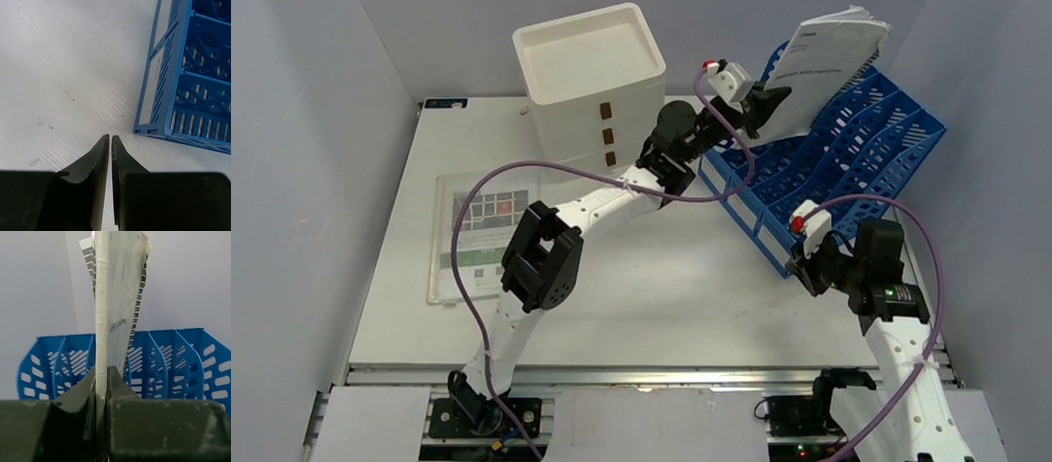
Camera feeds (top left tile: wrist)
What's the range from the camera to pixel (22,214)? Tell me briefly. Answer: The range from the camera to pixel (22,214) is 29 millimetres.
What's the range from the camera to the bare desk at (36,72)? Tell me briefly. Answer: The range from the camera to the bare desk at (36,72) is 266 millimetres.
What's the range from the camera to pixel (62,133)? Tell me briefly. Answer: The range from the camera to pixel (62,133) is 262 millimetres.
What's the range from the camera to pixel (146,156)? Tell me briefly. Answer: The range from the camera to pixel (146,156) is 271 millimetres.
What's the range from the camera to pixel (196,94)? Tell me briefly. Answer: The range from the camera to pixel (196,94) is 206 millimetres.
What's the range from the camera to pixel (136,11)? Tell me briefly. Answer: The range from the camera to pixel (136,11) is 287 millimetres.
